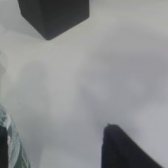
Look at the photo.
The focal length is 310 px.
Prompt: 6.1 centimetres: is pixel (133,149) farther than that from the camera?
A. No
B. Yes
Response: B

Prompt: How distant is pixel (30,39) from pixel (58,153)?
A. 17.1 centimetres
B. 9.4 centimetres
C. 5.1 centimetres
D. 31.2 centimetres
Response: A

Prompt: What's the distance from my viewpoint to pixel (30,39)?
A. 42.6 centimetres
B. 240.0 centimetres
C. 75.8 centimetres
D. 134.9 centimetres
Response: A

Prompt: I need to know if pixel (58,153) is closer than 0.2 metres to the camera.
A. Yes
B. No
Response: B

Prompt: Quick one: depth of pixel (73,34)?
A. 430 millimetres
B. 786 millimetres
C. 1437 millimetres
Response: A

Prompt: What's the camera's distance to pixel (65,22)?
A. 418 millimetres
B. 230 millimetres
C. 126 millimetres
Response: A

